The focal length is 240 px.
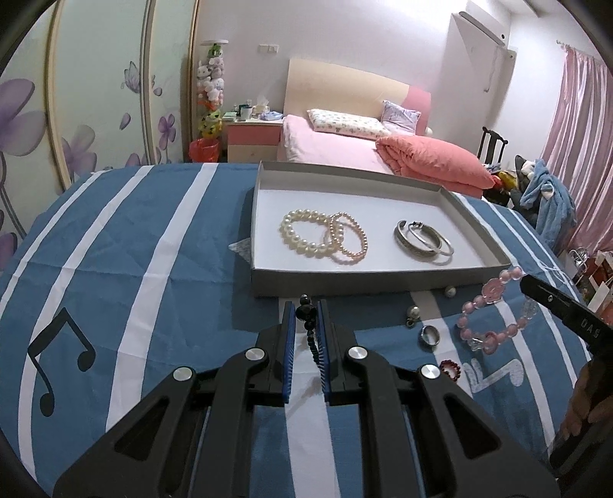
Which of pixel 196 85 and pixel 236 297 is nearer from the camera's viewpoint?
pixel 236 297

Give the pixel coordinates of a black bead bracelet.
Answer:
[308,322]

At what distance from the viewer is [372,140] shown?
66.90 inches

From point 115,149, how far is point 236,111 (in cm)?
123.2

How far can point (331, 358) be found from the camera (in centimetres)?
7.5

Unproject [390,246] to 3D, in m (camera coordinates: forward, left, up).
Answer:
(0.267, -0.100, 0.003)

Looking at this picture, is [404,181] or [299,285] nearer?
[299,285]

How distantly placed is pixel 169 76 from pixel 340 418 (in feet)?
6.35

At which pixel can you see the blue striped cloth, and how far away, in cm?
(153,268), 19.2 cm

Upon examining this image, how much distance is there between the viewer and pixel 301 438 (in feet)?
0.37

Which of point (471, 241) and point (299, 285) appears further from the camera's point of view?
point (471, 241)

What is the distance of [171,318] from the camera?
161mm

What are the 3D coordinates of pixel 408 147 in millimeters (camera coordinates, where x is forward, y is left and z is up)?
(1138, -571, 560)

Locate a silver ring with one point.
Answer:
(430, 335)

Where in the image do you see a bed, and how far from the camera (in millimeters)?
(345,142), 1527 millimeters

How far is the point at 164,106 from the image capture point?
1208mm

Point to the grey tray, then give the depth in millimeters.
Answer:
(345,282), 186 millimeters

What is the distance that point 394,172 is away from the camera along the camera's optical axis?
4.224 ft

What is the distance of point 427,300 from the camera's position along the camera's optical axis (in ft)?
0.70

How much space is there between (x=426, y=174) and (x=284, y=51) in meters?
1.59

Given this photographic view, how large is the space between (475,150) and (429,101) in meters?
1.10

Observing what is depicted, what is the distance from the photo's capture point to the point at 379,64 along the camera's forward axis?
5.407 feet

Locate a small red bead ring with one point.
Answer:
(449, 370)
